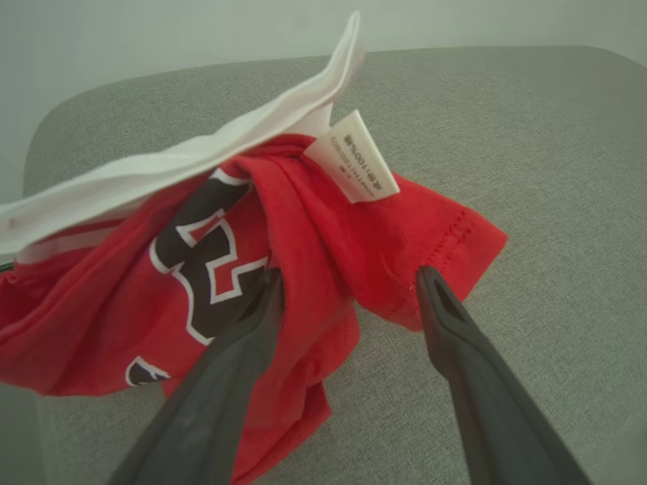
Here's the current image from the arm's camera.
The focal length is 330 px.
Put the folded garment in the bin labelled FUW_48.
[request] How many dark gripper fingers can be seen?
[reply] Two
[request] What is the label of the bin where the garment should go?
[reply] The garment should go in the bin labelled FUW_48.
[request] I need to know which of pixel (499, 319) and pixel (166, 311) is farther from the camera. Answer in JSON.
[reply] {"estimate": "pixel (499, 319)"}
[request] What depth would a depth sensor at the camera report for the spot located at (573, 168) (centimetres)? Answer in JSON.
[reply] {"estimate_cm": 26.4}
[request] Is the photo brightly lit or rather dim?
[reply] Rather dim
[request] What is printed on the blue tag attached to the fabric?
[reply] The tag is white, not blue; it has small dark printing.
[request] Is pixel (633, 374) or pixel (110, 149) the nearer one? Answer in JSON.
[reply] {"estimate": "pixel (633, 374)"}
